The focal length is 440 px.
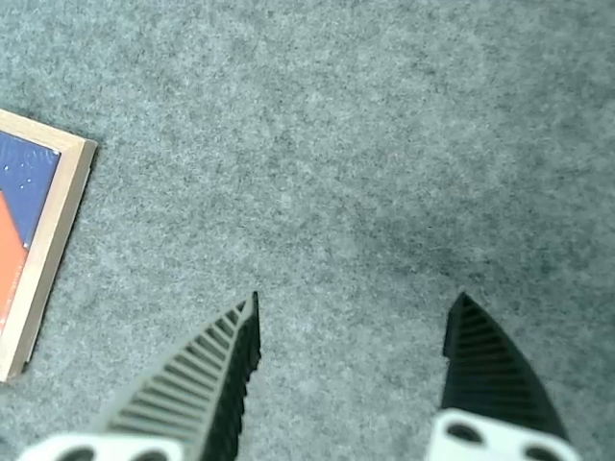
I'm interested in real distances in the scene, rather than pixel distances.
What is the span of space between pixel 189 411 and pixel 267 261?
9.9cm

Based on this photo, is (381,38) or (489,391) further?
(381,38)

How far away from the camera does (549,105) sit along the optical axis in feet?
0.532

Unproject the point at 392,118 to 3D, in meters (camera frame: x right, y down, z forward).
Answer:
(0.037, -0.042, 0.170)

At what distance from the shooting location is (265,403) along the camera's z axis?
0.176m

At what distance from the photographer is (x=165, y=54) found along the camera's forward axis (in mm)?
187

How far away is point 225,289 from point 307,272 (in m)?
0.035

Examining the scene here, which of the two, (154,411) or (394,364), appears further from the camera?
(394,364)

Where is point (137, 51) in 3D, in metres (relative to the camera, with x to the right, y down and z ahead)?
(-0.069, -0.075, 0.189)

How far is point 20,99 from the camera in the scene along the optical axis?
0.197 meters

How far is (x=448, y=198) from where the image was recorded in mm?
166

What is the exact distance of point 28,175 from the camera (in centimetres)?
18.8

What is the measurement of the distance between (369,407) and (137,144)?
0.474ft

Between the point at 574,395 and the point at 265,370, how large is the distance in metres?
0.118

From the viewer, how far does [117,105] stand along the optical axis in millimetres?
190

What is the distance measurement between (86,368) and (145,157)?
94mm

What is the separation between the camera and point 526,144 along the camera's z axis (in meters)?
0.163

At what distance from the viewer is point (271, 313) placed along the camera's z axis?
177 millimetres

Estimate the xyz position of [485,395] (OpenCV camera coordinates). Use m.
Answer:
(0.036, 0.033, 0.084)

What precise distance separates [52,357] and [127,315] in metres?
0.039

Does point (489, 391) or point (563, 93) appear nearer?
point (489, 391)
